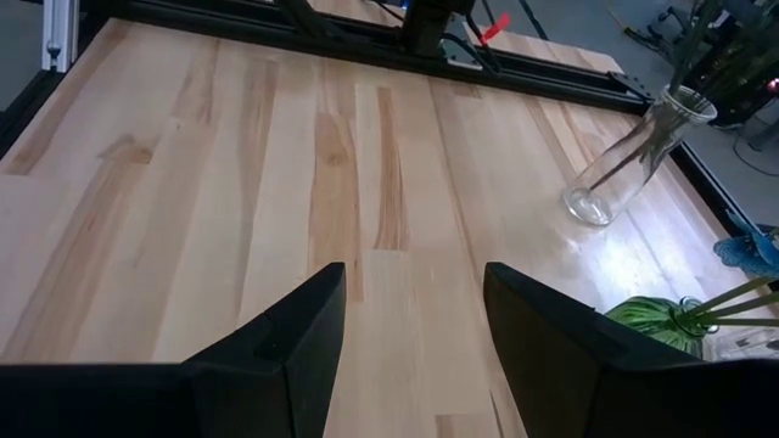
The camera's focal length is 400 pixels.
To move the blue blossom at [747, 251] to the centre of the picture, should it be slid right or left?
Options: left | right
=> left
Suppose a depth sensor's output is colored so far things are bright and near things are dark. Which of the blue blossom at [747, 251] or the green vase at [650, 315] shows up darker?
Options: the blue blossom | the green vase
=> the blue blossom
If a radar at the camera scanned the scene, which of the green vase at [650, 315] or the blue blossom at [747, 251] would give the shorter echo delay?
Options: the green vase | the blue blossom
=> the blue blossom
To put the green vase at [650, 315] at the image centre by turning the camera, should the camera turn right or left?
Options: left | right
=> right
